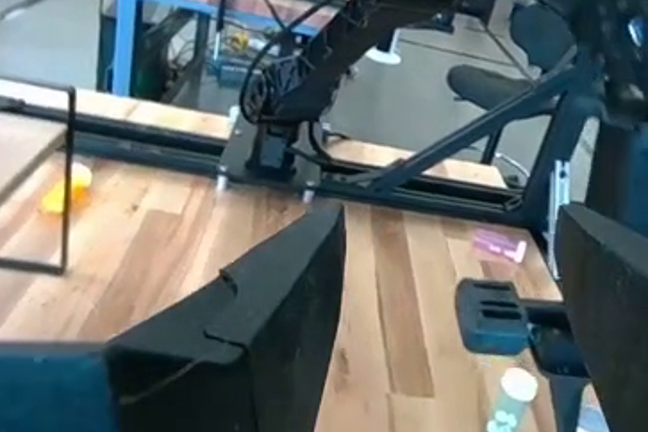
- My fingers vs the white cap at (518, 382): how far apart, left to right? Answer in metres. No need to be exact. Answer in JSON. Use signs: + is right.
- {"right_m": 0.07}
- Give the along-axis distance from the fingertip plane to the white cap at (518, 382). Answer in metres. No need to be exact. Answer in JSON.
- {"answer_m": 0.26}
